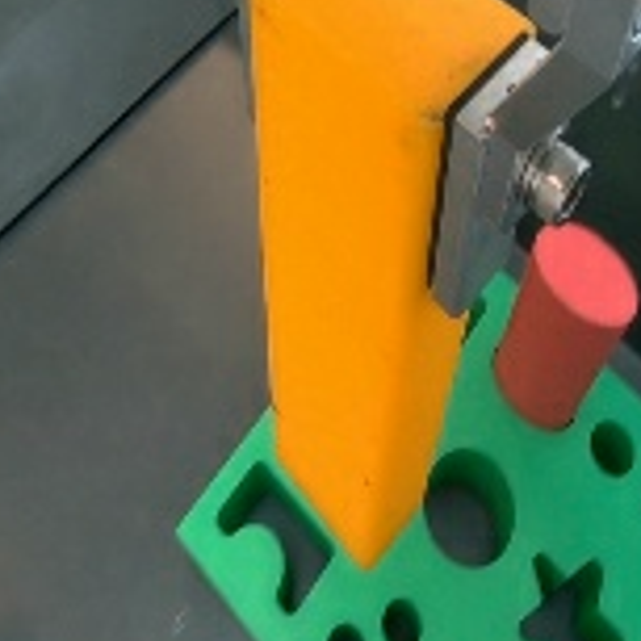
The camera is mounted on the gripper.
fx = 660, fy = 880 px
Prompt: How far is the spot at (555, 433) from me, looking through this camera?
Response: Approx. 387 mm

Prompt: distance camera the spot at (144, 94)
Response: Approx. 551 mm

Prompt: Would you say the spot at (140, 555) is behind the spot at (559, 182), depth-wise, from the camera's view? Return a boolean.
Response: True

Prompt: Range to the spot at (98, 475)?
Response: Approx. 439 mm

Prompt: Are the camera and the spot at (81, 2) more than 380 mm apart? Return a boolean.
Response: True

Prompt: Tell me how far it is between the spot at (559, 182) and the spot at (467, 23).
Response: Approx. 33 mm

